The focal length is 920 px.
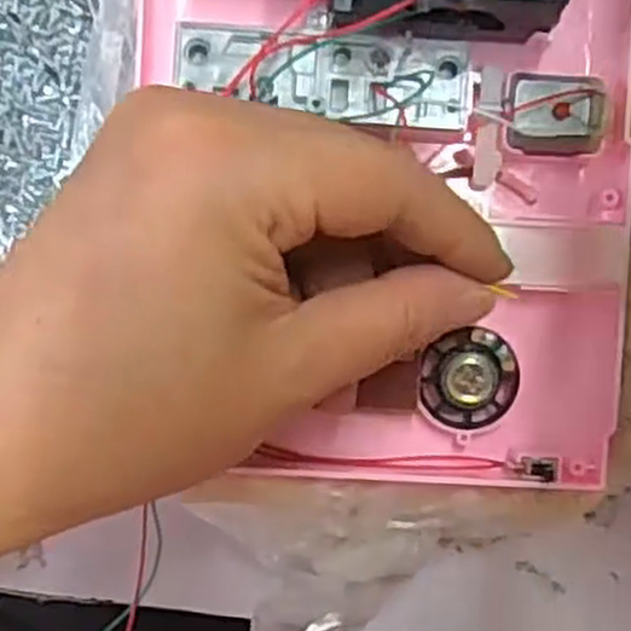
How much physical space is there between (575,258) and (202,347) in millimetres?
117

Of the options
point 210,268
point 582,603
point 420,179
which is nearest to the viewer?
point 210,268

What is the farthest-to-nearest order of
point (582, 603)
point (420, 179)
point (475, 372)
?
point (582, 603)
point (475, 372)
point (420, 179)

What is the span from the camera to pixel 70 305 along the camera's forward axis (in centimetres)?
17.8

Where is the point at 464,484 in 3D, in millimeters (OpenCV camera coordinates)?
(42, 47, 251)

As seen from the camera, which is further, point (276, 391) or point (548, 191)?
point (548, 191)

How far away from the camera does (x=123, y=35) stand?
9.84 inches

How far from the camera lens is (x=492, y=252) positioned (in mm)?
213

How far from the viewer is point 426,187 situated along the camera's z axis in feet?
0.644

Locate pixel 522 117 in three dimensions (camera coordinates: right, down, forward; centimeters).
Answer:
(5.4, -5.2, 23.6)

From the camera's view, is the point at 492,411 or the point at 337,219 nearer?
the point at 337,219

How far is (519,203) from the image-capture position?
0.832 ft

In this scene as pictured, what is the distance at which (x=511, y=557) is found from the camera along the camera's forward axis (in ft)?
0.940

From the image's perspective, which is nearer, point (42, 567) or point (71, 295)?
point (71, 295)

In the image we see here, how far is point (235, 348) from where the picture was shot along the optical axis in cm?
18.1

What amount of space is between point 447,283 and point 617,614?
144mm

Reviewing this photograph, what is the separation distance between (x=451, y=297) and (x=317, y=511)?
3.06 inches

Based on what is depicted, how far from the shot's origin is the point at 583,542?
28.5 centimetres

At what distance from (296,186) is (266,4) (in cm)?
9.8

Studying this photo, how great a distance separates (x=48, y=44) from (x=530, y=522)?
0.203 meters

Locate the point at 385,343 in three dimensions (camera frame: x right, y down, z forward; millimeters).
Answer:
(16, 6, 203)

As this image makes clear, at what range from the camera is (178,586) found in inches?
11.55
